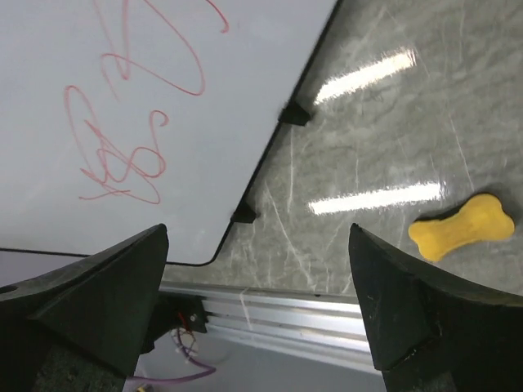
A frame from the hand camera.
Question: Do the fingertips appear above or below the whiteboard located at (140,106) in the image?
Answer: Below

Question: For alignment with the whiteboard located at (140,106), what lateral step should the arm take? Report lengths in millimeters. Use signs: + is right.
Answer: -110

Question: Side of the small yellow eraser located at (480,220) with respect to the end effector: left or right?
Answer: right

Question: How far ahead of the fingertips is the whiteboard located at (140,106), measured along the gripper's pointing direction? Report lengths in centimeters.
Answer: 16.1

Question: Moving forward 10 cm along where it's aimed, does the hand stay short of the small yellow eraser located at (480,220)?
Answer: No

